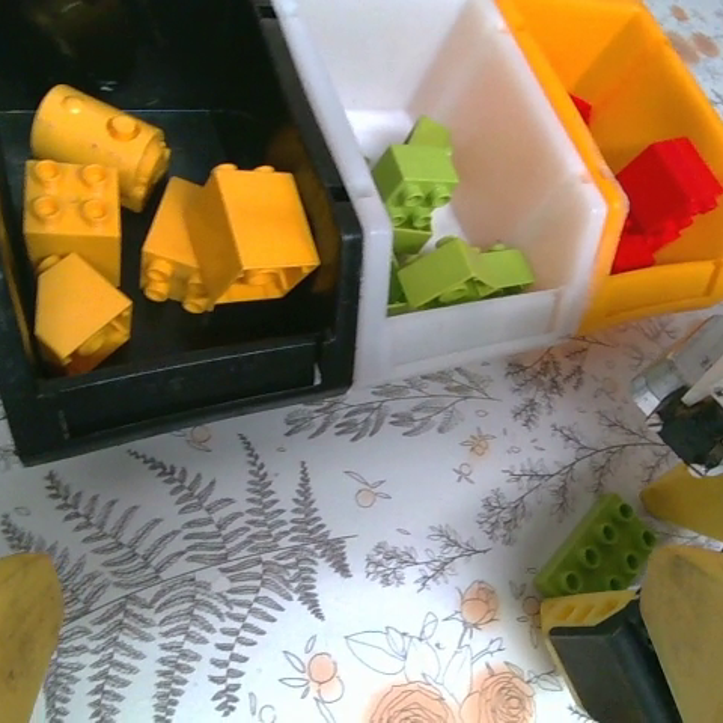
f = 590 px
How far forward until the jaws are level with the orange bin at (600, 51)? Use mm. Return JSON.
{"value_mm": 334}
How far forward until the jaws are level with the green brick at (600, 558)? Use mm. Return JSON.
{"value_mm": 124}
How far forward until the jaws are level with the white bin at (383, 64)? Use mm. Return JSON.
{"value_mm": 277}
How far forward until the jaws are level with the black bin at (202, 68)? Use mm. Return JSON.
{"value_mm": 240}
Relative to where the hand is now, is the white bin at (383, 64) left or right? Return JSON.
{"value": "right"}
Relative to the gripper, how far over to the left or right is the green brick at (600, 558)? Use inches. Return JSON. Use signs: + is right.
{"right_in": 4.4}
